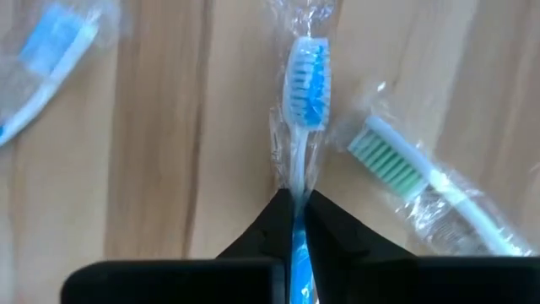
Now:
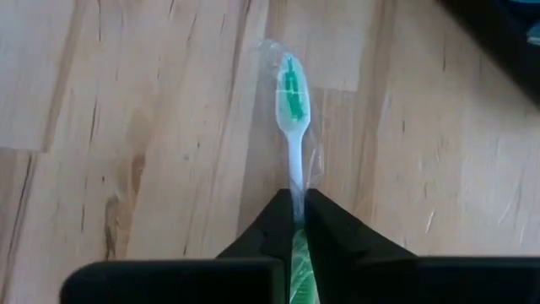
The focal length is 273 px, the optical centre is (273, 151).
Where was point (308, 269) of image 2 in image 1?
moved
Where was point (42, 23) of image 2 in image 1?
out of view
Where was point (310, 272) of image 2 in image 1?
moved
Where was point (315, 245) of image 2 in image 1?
on the gripper
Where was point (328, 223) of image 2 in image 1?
on the gripper
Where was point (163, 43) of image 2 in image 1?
out of view
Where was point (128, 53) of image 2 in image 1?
out of view
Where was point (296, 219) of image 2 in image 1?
on the gripper
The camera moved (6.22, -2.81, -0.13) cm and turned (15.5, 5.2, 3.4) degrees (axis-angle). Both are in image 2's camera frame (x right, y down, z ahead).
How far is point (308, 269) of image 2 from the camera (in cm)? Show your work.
In image 1: it moved, so can't triangulate
Depth ≈ 8.4 cm
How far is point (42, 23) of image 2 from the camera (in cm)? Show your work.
In image 1: out of view, so can't triangulate
Depth ≈ 9.4 cm
